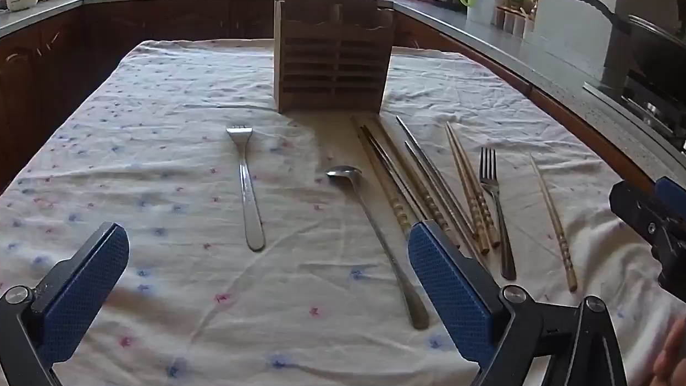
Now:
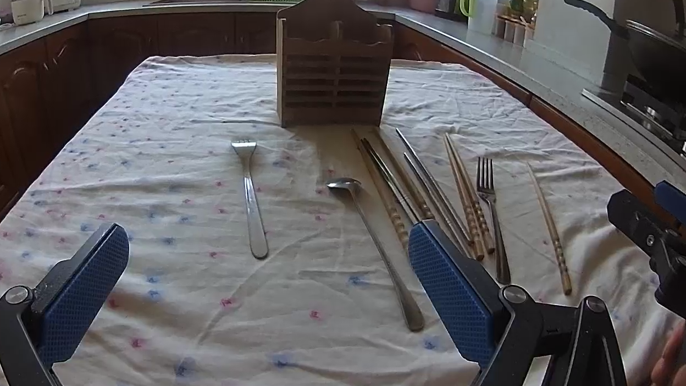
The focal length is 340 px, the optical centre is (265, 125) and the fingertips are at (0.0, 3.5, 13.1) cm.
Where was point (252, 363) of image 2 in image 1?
[248, 364]
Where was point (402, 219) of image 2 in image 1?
[404, 210]
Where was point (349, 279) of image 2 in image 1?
[350, 272]
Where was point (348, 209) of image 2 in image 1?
[348, 198]
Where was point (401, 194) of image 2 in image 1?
[403, 184]
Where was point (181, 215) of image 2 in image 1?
[173, 204]
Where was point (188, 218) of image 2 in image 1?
[181, 207]
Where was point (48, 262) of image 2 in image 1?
[34, 254]
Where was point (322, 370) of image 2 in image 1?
[323, 371]
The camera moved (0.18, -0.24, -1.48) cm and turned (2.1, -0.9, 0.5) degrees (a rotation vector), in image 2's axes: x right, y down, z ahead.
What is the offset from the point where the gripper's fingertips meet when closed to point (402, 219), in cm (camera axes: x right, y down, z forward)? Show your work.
In image 1: (404, 210)
Lens distortion: significant, but it mostly cancels in the depth
With the camera's turn undone = (404, 210) rotated by (-2.1, 0.9, -0.5) degrees = (412, 223)
Disparity in x = 412 - 402 = 10 px
Pixels from centre = 412 - 265 = 147 px
Depth = (focal length × move right - pixels from centre × move ahead) / disparity = (340 × 0.18 - 147 × (-1.48)) / 10 = (61.2 - (-217.56)) / 10 = 278.76 / 10 = 27.9 cm
Right of the camera ≈ 12.2 cm
Down from the camera ≈ 8.4 cm
From the fingertips = (right, down, depth) - fingertips = (12.2, 8.4, 27.9) - (0.0, 3.5, 13.1) = (12.2, 4.9, 14.8) cm
If I closed now, would that point be between the fingertips? no
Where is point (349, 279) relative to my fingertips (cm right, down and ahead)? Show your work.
In image 1: (350, 272)
Lens distortion: too large to triangulate
Depth ≈ 22.2 cm
Right of the camera ≈ 6.0 cm
Down from the camera ≈ 11.0 cm
From the fingertips = (right, down, depth) - fingertips = (6.0, 11.0, 22.2) - (0.0, 3.5, 13.1) = (6.0, 7.5, 9.1) cm
If I closed now, would that point be between the fingertips? no
